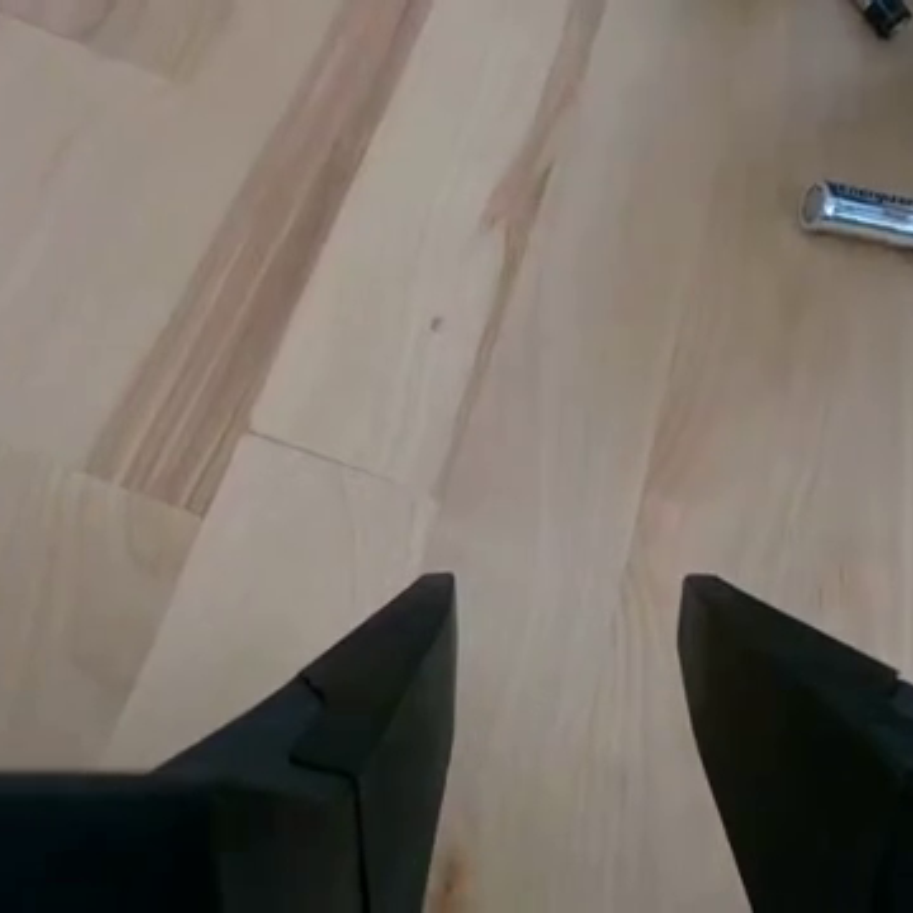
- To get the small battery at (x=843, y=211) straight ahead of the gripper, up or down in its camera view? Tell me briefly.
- Up from the camera's view.
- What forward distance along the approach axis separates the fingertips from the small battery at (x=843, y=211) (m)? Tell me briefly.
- Something like 0.157 meters.
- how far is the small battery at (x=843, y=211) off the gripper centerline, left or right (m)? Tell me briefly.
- My estimate is 0.091 meters right.
